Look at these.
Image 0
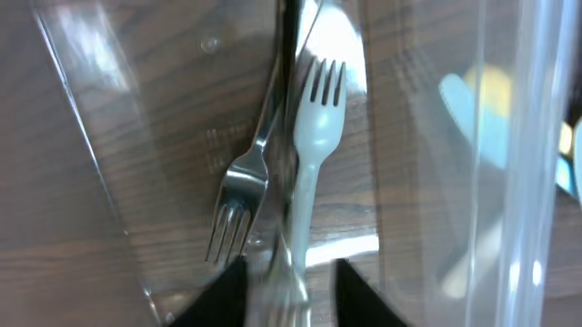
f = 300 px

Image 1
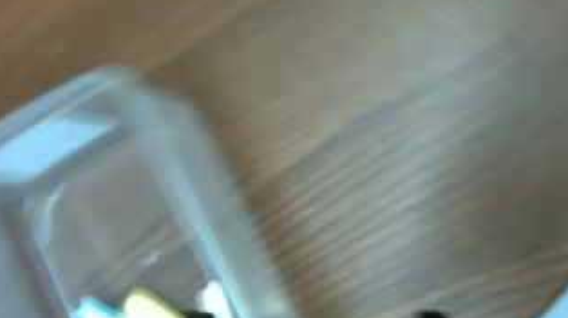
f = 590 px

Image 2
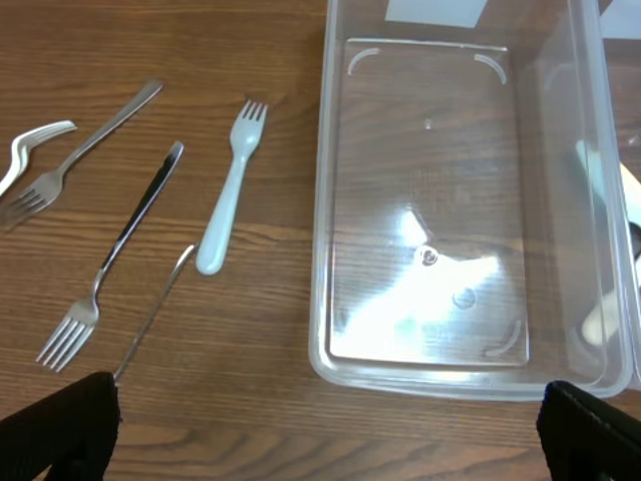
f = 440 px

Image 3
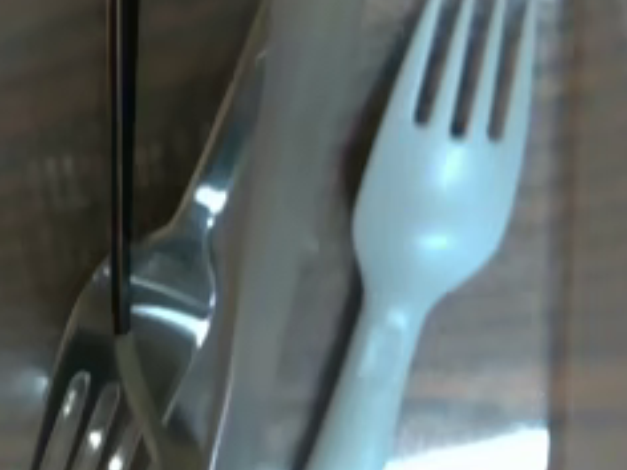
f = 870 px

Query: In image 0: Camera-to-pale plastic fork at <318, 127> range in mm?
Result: Approximately 149 millimeters.
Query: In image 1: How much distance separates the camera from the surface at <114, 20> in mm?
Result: Approximately 428 millimeters.
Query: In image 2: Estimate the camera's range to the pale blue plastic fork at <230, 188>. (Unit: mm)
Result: Approximately 365 millimeters.
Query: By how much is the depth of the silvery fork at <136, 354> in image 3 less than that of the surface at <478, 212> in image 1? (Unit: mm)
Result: 184 millimeters.
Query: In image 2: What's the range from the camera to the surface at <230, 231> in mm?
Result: Approximately 356 millimeters.
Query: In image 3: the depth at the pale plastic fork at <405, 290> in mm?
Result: Approximately 160 millimeters.
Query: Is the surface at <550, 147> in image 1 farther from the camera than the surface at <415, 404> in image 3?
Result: Yes.
